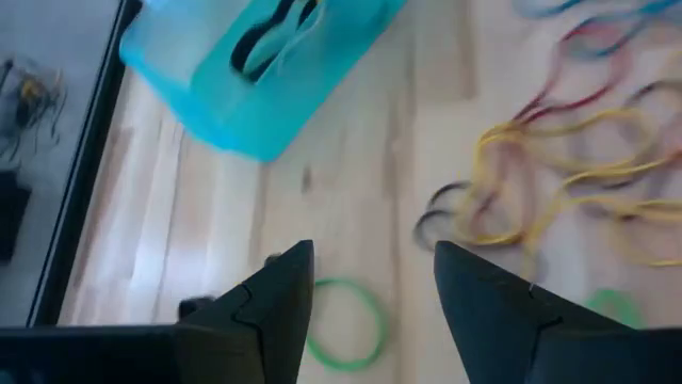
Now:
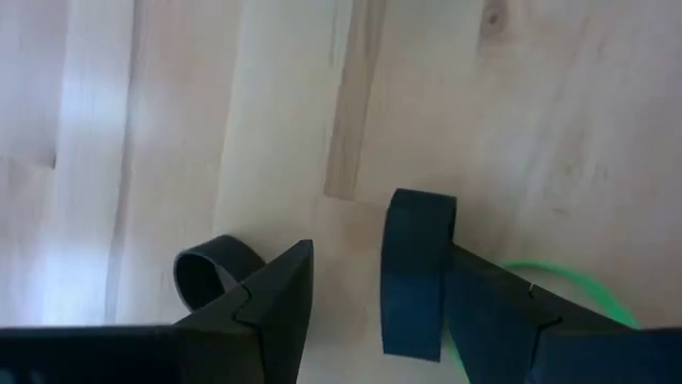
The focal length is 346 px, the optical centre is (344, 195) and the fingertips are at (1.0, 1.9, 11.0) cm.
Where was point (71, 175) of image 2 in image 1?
[138, 282]
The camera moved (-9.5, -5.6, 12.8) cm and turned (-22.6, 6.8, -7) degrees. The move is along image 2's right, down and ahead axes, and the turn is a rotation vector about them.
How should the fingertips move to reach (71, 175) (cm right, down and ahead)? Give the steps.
Match in image 1: (138, 282)
Lens distortion: small
Without the rotation = (138, 282) rotated by (22.6, -6.8, 7) degrees = (78, 114)
Disparity in y = 114 − 175 = -61 px
Pixels from centre = 114 − 195 = -81 px
Depth = (focal length × move down − pixels from centre × move ahead) / disparity = (346 × (-5.6) − (-81) × 12.8) / (-61) = (-1937.6 − (-1036.8)) / (-61) = -900.8 / (-61) = 14.8 cm
Right of the camera = (x − centre x) × depth / focal length = (71 − 344) × 14.8 / 346 = -11.7 cm
Down from the camera = (y − centre y) × depth / focal length = (175 − 195) × 14.8 / 346 = -0.9 cm
From the fingertips = (right, down, depth) − fingertips = (-11.7, -0.9, 14.8) − (1.0, 1.9, 11.0) = (-12.7, -2.8, 3.8) cm
Would the fingertips close on that exact spot? no
